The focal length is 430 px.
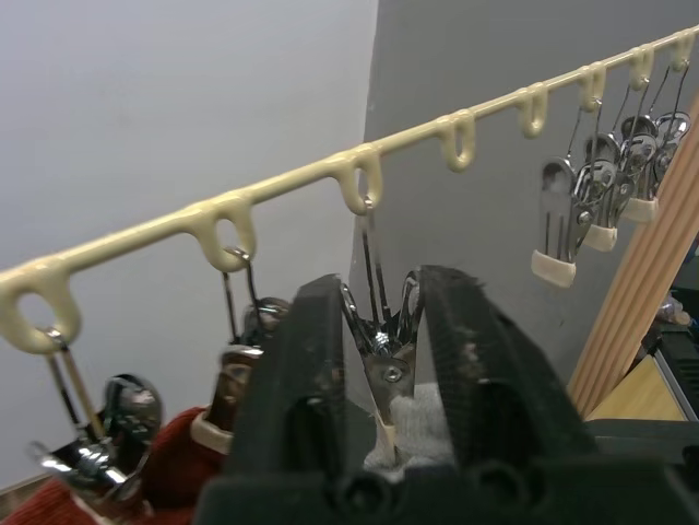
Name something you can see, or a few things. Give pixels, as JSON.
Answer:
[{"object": "brick red sock", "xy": [164, 470]}]

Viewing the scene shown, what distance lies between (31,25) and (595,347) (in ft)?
2.656

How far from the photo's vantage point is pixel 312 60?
0.830m

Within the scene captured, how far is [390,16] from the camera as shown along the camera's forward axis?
83.6 centimetres

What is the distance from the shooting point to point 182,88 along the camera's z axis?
0.727 m

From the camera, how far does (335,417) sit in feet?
0.217

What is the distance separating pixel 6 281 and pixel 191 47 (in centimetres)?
74.0

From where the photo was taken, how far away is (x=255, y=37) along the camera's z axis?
75.6cm

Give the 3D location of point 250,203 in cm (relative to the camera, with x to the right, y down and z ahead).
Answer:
(-2.5, -1.4, 10.5)

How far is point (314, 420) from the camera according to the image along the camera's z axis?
0.066 metres

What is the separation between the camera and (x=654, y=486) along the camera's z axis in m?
0.046

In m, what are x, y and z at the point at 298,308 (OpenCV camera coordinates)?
(-0.011, 0.010, 0.088)

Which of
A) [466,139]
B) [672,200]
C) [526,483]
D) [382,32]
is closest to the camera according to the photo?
[526,483]

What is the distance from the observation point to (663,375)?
419mm

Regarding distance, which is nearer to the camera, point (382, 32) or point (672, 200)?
point (672, 200)

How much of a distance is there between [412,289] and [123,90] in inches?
29.27

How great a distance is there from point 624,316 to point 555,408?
0.405 m
